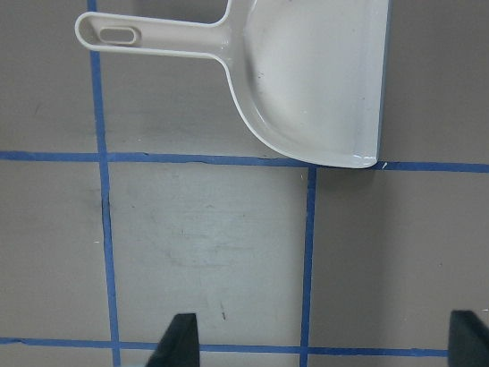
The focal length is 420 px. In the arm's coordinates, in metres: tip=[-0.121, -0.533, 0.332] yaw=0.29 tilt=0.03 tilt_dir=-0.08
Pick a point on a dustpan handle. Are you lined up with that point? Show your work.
Dustpan handle: at (102, 31)
Where the gripper would land: (301, 185)
Error right in the picture: about -0.177 m
Error up in the picture: about 0.154 m
Picture right, in the arm's axes = (cos(yaw), sin(yaw)) = (cos(0.29), sin(0.29)) = (0.958, 0.286)
Picture up, in the arm's axes = (-sin(yaw), cos(yaw)) = (-0.286, 0.958)
Move = error right * picture right + error up * picture up = -0.177 * (0.958, 0.286) + 0.154 * (-0.286, 0.958) = (-0.214, 0.097) m
Target = tip + move = (-0.121, -0.533) + (-0.214, 0.097) = (-0.335, -0.436) m
Length of the move = sqrt((-0.214)^2 + 0.097^2) = 0.235 m
Lined up (within 0.02 m)? 0.235 >= 0.02, so no
